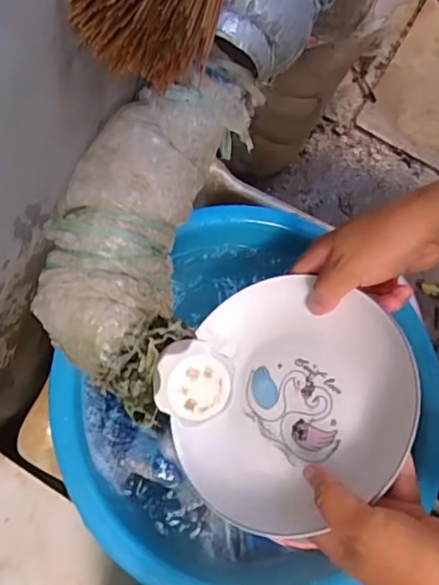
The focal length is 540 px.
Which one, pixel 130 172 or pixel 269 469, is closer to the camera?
pixel 130 172

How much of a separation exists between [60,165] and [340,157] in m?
0.989

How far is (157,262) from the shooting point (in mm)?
322

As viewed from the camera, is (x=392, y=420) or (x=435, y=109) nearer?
(x=392, y=420)

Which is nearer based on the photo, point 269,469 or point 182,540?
point 269,469

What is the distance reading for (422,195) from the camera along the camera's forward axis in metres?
0.408

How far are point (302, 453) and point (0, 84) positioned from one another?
1.096 ft

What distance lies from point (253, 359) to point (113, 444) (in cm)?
14.7

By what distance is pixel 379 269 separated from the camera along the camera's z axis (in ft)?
1.379

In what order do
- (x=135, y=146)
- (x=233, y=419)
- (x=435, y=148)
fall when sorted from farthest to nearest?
(x=435, y=148)
(x=233, y=419)
(x=135, y=146)

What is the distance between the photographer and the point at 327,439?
0.427 meters

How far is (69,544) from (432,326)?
84.4cm

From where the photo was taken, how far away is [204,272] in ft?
1.866

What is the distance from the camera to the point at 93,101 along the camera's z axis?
37.2cm

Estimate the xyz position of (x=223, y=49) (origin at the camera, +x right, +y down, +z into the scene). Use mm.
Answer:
(2, -154, 321)

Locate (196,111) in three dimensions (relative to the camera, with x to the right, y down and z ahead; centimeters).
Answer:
(-1.4, -11.3, 32.0)

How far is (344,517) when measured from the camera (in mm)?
358

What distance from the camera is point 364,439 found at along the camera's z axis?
16.30 inches

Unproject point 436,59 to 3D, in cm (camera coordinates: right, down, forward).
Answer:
(56.8, -61.9, 139.7)

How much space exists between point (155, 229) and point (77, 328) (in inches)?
2.85

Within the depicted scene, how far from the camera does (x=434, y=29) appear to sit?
4.676 ft

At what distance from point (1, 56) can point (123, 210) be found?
107mm

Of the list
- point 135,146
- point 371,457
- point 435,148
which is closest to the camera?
point 135,146
